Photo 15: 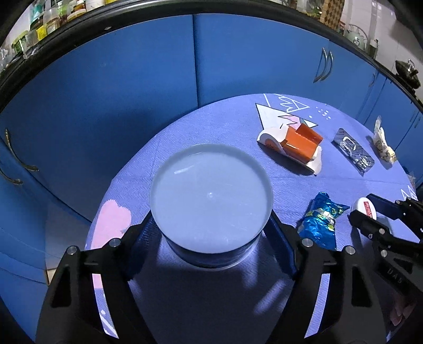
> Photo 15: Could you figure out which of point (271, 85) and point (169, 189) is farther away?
point (271, 85)
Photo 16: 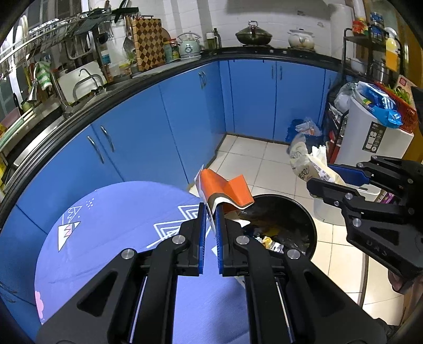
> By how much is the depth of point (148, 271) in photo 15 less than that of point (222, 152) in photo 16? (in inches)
51.7
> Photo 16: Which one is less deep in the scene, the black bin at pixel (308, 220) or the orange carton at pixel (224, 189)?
orange carton
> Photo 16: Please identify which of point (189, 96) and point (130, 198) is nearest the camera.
point (130, 198)
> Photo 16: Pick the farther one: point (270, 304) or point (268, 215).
point (268, 215)
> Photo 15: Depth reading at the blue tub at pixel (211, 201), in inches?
3.4
